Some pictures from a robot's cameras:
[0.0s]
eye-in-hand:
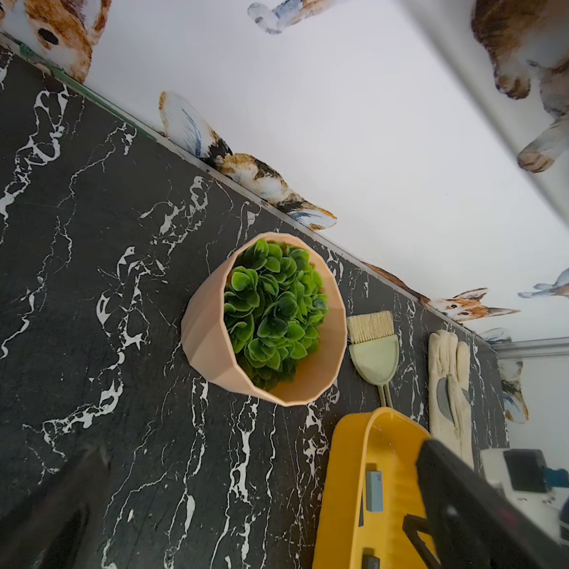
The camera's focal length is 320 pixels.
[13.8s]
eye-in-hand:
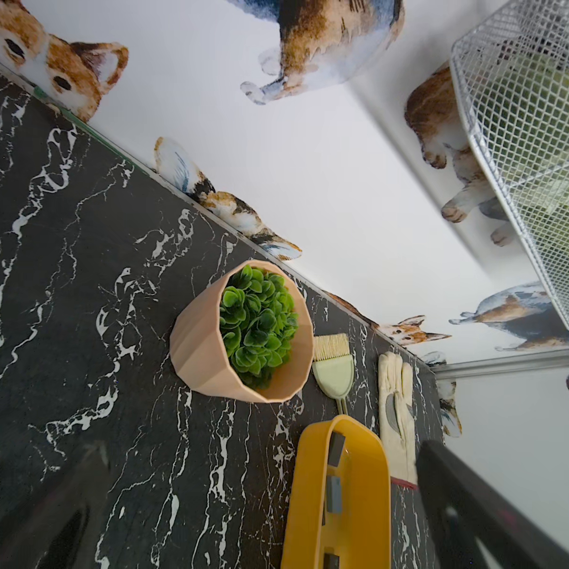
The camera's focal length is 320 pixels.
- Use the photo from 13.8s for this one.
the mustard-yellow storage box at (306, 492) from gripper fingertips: 37.3 centimeters
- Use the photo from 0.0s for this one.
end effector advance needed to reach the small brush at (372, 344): 33.9 centimeters
